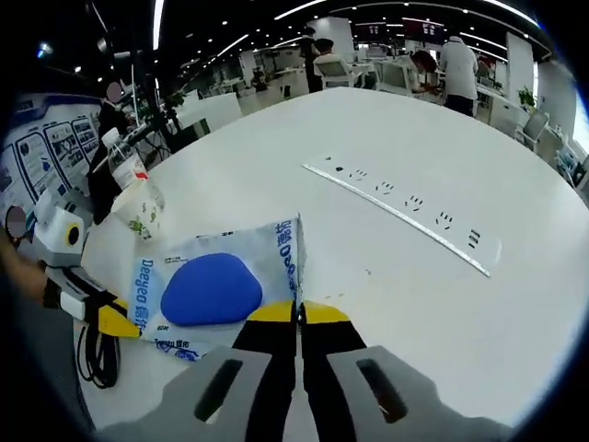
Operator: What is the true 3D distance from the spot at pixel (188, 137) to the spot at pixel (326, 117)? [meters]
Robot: roughly 1.711 meters
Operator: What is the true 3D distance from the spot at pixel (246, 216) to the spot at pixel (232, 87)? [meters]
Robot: roughly 5.707 meters
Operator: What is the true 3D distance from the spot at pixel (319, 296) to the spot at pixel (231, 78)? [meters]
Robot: roughly 5.920 meters
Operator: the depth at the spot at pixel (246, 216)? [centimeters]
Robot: roughly 23.8 centimeters
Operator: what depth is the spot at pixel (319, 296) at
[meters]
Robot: roughly 0.151 meters
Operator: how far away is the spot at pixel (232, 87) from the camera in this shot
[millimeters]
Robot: roughly 4320 millimeters
